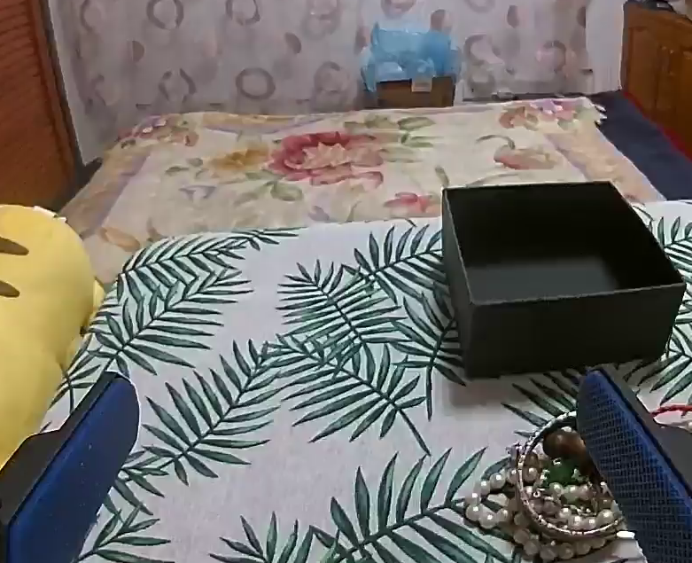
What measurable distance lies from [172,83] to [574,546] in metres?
2.225

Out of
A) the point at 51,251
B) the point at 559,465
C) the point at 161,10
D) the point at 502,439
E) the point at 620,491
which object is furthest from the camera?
the point at 161,10

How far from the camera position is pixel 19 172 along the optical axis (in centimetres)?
100.6

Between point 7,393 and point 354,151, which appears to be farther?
point 354,151

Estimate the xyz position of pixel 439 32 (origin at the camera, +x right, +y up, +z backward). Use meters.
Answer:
(0.376, 0.988, -1.994)

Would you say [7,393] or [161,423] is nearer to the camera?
[161,423]

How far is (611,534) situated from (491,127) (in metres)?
1.272

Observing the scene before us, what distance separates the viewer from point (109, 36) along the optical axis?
192.0cm

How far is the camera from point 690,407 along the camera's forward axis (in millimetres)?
251

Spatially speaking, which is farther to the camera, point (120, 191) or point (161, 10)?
point (161, 10)

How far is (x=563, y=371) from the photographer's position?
0.298m

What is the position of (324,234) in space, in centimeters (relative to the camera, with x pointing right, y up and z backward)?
(-1.7, 3.7, -43.0)

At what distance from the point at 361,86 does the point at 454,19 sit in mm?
478

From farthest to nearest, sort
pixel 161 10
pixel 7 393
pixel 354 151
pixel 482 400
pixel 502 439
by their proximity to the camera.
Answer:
pixel 161 10
pixel 354 151
pixel 7 393
pixel 482 400
pixel 502 439

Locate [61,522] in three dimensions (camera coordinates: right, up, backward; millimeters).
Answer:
(-47, -41, -76)

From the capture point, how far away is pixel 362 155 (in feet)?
4.093

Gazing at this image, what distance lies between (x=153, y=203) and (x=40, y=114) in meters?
0.398

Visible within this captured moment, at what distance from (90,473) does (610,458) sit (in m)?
0.097

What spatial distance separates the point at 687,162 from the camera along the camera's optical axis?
1089 millimetres

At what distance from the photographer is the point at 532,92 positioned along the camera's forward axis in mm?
2101

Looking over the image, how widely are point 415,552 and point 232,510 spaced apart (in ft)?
0.291

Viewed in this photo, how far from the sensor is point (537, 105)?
1420 millimetres

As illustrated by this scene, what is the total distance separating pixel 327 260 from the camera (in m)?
0.407
